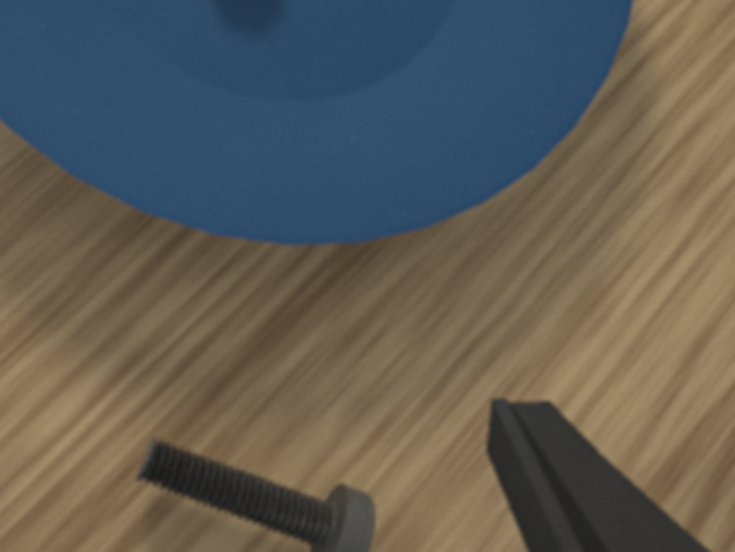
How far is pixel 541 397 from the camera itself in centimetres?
23.4

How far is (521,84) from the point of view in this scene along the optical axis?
0.746ft

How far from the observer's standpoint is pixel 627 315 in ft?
0.812

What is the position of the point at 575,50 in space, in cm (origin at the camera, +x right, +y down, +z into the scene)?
(6.0, -6.6, 23.0)

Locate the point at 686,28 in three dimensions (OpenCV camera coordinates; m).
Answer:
(0.107, -0.084, 0.271)

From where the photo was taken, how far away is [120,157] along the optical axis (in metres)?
0.183

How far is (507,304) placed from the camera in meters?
0.235

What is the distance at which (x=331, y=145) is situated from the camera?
0.700ft

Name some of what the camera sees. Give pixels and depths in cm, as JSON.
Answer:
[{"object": "plate", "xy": [292, 71], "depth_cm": 21.9}, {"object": "bolt", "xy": [272, 505], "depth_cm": 18.8}]

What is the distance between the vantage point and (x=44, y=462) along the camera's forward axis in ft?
0.613

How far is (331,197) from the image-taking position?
201mm
